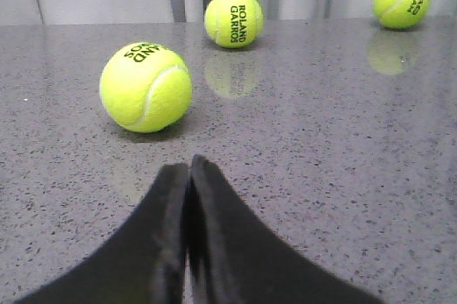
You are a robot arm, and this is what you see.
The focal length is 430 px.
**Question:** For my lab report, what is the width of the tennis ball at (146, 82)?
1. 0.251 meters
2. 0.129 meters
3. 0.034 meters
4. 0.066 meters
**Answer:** 4.

